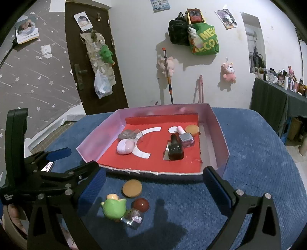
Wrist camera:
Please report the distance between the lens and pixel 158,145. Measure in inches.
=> Depth: 12.2 in.
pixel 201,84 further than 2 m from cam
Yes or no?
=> No.
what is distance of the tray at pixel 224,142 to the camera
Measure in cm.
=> The camera is 18.0 cm from the tray at pixel 224,142.
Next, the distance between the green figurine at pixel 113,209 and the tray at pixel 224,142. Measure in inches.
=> Just about 8.4 in.
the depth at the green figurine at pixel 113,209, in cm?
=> It's 15.1 cm away.
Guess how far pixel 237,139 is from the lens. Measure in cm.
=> Its depth is about 26.3 cm.
